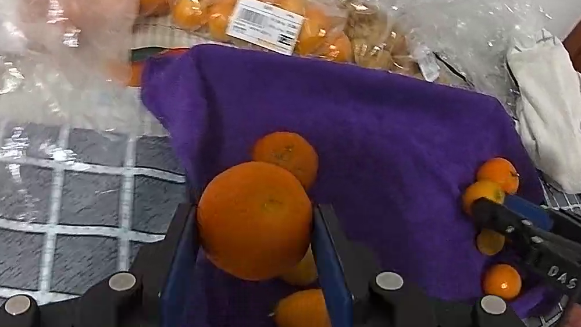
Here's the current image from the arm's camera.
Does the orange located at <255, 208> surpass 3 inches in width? no
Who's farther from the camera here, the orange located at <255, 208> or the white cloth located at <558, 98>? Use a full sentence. From the camera's viewpoint, the farther of the orange located at <255, 208> and the white cloth located at <558, 98> is the white cloth.
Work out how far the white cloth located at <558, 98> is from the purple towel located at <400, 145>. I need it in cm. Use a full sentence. A string stretched from the white cloth located at <558, 98> to the purple towel located at <400, 145> would measure 25.8 centimeters.
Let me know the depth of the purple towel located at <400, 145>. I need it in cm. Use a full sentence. Seen from the camera, the purple towel located at <400, 145> lies at a depth of 28.1 centimeters.
